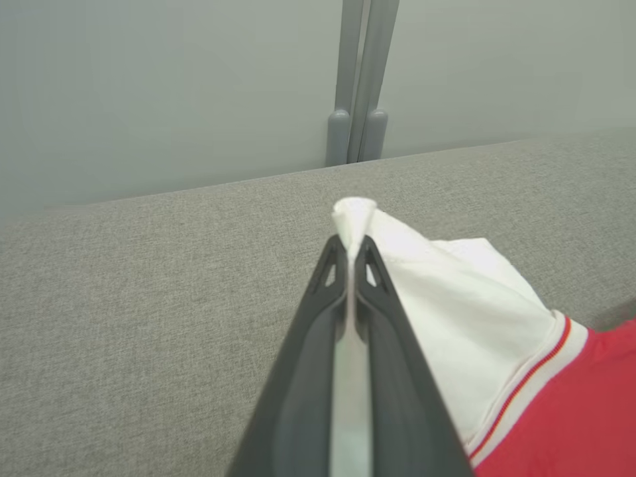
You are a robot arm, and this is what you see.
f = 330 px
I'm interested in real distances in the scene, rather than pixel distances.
- What's the spatial distance between the spot at (15,107) and the spot at (456,181)?
- Approximately 0.551 m
- Determine the distance from the spot at (64,277) to the spot at (159,199).
- Approximately 0.085 m
- Now find how far the spot at (504,211) is from the spot at (538,84).
- Approximately 0.534 m
